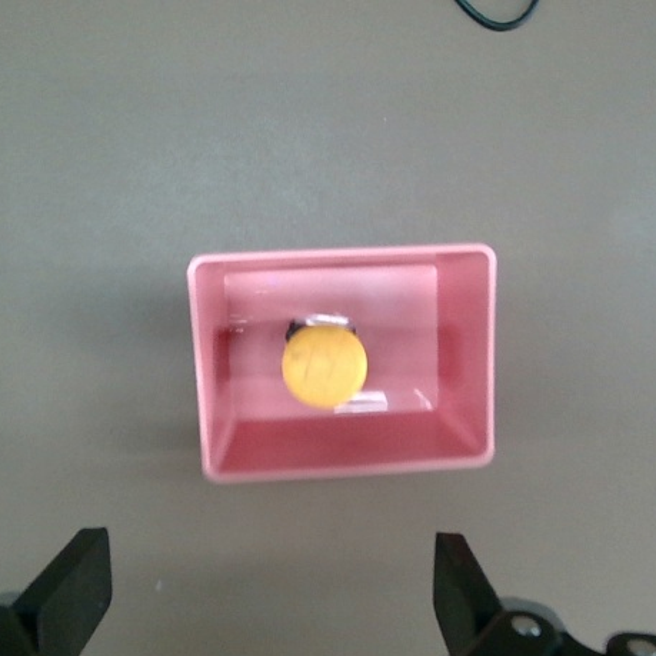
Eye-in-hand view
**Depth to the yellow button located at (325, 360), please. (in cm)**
~24.8 cm.

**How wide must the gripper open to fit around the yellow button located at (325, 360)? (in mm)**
~38 mm.

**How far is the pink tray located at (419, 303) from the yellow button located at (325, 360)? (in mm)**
~106 mm.

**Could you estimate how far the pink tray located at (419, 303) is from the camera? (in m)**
~0.330 m.

